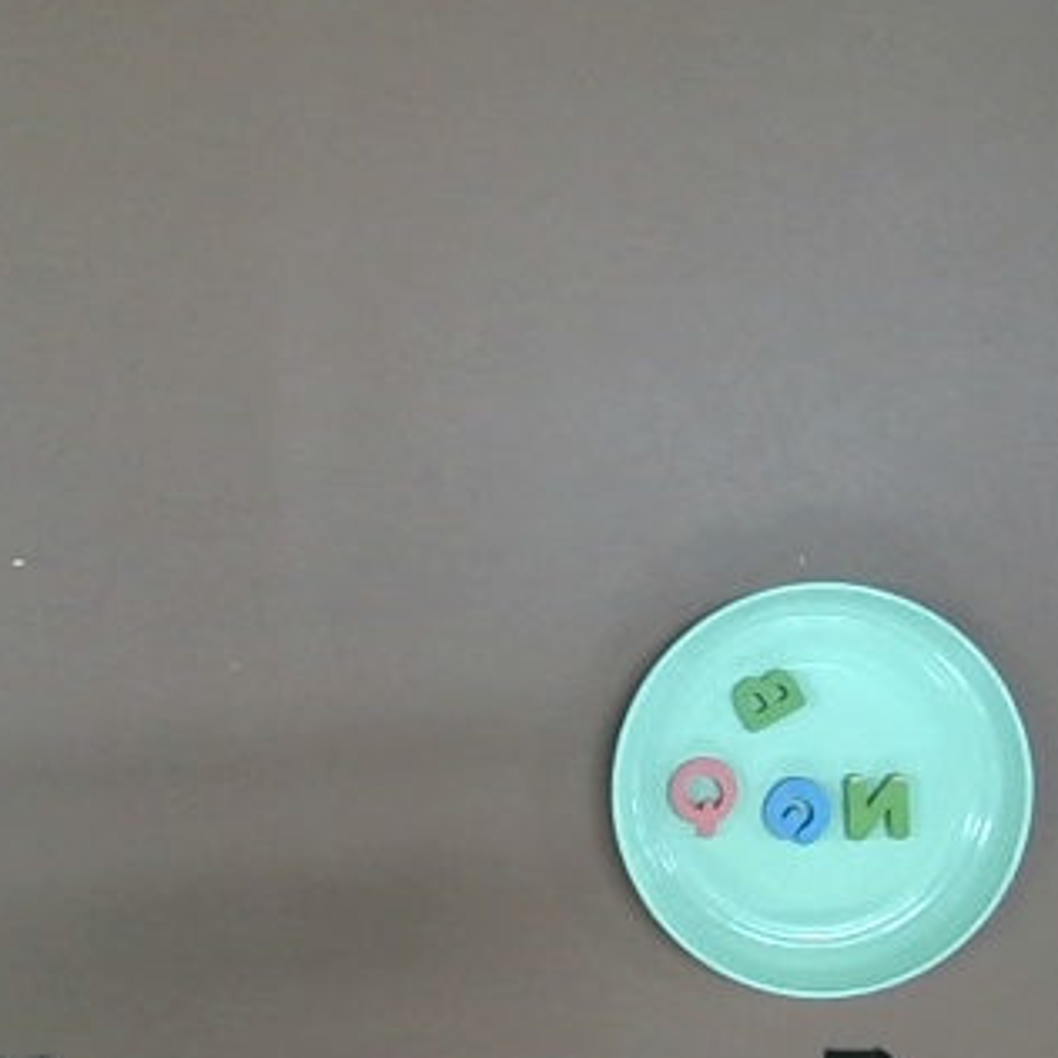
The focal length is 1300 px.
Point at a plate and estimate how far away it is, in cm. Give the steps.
Pixel: (821, 801)
Edge pixels: (614, 790), (1032, 790)
Span in pixels = 1032 - 614 = 418 px
Real span ~ 19.7 cm
Distance from the camera = focal length * real span / span in pixels = 1300 * 19.7 / 418 = 61.3 cm
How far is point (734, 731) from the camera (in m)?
0.629
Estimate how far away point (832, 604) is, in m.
0.619
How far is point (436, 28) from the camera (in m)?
0.629
